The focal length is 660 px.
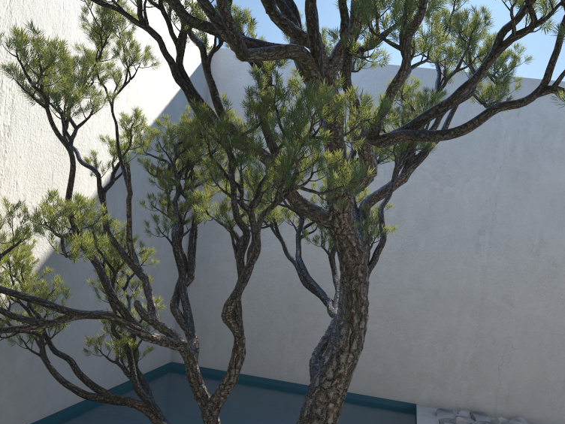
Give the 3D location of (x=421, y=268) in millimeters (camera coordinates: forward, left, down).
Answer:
(5426, -1151, 461)

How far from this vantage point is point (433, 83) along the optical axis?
217 inches

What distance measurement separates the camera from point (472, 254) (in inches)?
211

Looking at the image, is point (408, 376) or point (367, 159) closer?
point (367, 159)

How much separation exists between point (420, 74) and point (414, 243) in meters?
1.39

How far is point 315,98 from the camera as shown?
5.79 ft

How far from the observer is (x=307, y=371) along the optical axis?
18.2ft

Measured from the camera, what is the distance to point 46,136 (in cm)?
354

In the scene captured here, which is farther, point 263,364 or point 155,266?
point 263,364

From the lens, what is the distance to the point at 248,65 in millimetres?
5822

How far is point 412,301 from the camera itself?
542 centimetres

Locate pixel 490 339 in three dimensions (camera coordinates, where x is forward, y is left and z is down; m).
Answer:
(5.28, -1.70, 1.03)

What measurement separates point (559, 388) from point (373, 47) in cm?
416

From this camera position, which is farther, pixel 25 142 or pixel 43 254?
pixel 43 254

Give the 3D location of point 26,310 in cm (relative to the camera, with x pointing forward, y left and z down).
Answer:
(295, 113, 44)

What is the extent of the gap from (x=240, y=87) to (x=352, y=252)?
3.44 meters

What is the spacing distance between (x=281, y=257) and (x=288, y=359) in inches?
34.4

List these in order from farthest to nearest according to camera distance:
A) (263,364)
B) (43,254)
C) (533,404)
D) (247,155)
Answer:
(263,364) > (533,404) > (43,254) > (247,155)

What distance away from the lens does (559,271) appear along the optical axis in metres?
5.21

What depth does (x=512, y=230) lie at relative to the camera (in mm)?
5308

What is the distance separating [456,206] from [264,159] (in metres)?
3.19

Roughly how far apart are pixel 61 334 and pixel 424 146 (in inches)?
92.7

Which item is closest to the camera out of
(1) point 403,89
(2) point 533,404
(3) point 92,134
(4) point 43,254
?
(1) point 403,89
